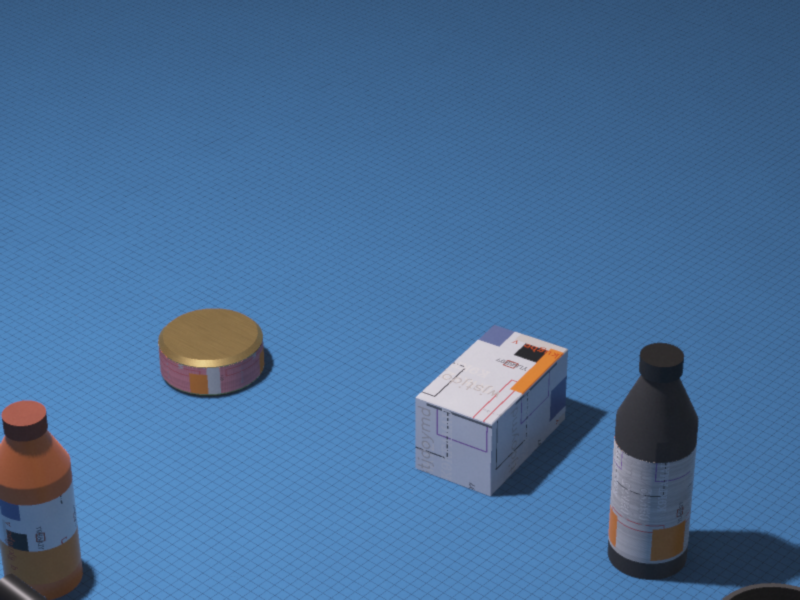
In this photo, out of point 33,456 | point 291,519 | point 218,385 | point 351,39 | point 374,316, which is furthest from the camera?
point 351,39

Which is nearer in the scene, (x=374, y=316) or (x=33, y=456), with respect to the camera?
(x=33, y=456)

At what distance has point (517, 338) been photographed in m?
1.633

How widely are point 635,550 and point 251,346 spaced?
378 mm

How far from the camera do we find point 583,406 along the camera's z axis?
1672 mm

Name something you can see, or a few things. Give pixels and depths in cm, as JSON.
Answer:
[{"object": "box", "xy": [491, 409], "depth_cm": 155.2}]

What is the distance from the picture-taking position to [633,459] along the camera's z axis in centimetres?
144.1

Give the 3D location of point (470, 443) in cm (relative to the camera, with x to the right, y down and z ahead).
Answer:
(5.2, 10.7, 155.8)

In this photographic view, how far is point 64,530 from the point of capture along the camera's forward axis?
145.4cm

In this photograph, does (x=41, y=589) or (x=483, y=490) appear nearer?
(x=41, y=589)

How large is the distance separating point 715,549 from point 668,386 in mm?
164

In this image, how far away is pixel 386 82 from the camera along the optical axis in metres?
2.163

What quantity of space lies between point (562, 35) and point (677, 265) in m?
0.482

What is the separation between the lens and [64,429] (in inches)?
64.91

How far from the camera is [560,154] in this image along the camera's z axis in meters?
2.029

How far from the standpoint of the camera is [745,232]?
1.902 meters

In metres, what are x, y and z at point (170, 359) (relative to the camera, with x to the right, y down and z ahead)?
(-0.184, 0.048, 1.677)
